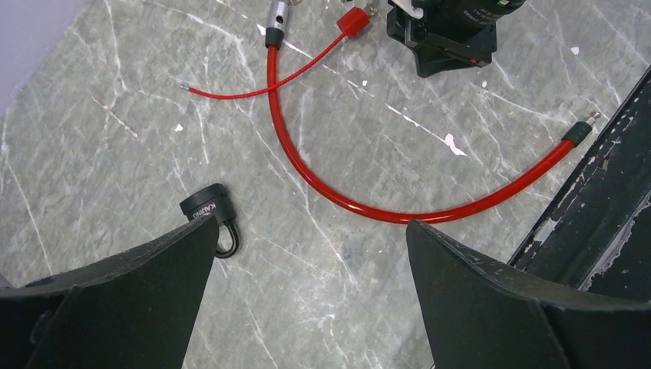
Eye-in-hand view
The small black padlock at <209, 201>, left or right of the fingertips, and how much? 0.137 m to the left.
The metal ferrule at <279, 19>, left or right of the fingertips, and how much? 0.058 m to the left.
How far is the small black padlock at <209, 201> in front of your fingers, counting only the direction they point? 0.159 m.
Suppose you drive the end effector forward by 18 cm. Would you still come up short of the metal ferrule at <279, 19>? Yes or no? Yes.
